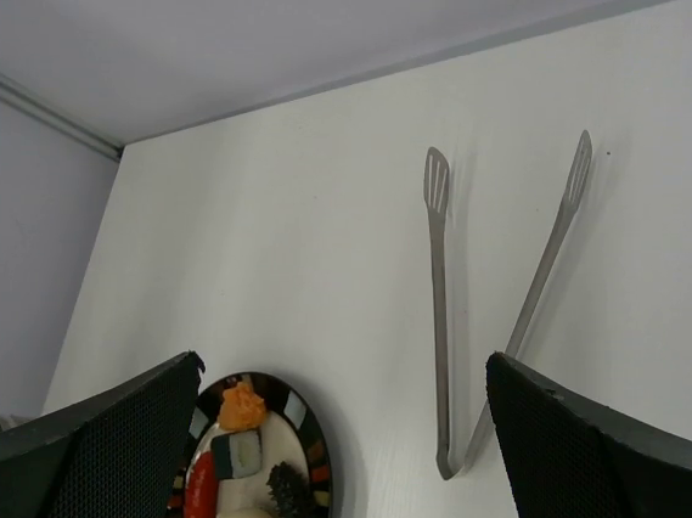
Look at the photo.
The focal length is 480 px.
Suppose you trimmed away the left half of the picture. Would most of the red sausage remain? Answer: no
Would a gripper starting at the left edge of the image have less or more risk of hitting the red sausage than one at the right edge? Answer: more
